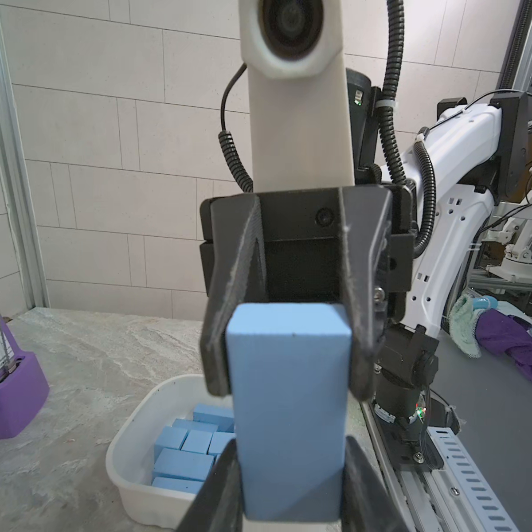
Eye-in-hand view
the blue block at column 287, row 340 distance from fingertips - 1.8 in
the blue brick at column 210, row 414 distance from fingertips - 13.1 in
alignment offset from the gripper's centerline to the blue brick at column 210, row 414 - left by 4.3 in; down by 9.3 in
